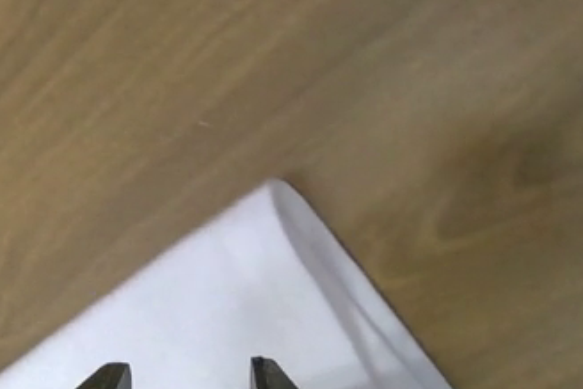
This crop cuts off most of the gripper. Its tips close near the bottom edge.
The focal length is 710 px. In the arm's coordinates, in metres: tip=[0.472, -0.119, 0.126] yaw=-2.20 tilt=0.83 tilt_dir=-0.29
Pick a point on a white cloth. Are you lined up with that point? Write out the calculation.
White cloth: at (258, 281)
Where the gripper would land if it went straight down: (293, 316)
Error right in the picture: about -0.011 m
Error up in the picture: about 0.012 m
Picture right, in the arm's axes = (cos(yaw), sin(yaw)) = (cos(-2.20), sin(-2.20)) = (-0.589, -0.808)
Picture up, in the arm's axes = (-sin(yaw), cos(yaw)) = (0.808, -0.589)
Move = error right * picture right + error up * picture up = -0.011 * (-0.589, -0.808) + 0.012 * (0.808, -0.589) = (0.016, 0.002) m
New position = tip + move = (0.472, -0.119) + (0.016, 0.002) = (0.488, -0.117) m
Distance to move = sqrt(0.016^2 + 0.002^2) = 0.016 m
Lined up (within 0.02 m)? 0.016 < 0.02, so yes
